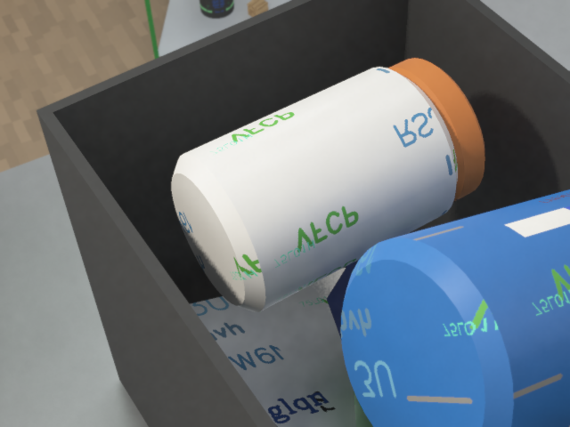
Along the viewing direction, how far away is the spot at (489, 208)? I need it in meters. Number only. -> 0.533
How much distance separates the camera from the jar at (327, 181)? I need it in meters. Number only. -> 0.399
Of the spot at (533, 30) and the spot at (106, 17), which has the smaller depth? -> spot at (533, 30)
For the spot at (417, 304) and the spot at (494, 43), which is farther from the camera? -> spot at (494, 43)
